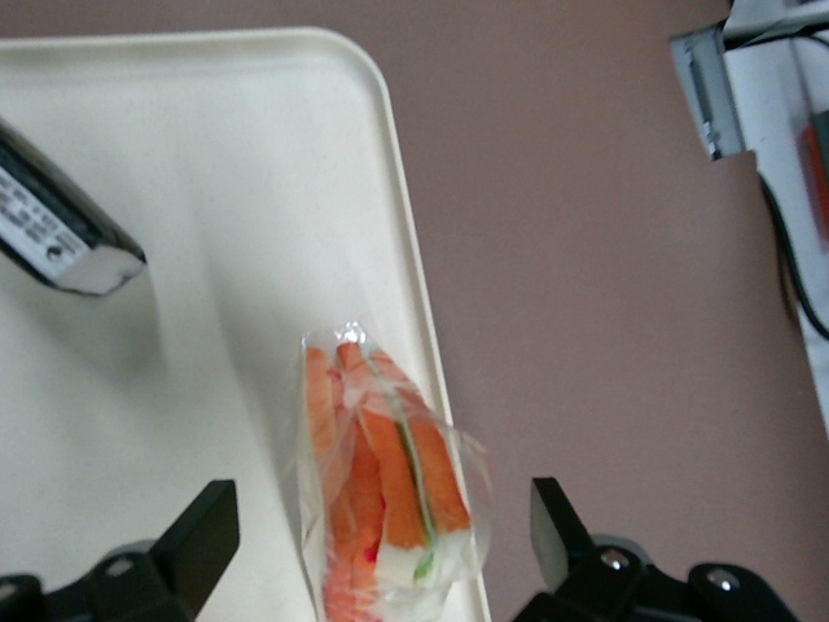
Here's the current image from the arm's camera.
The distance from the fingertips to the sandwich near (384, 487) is 0.7 cm.
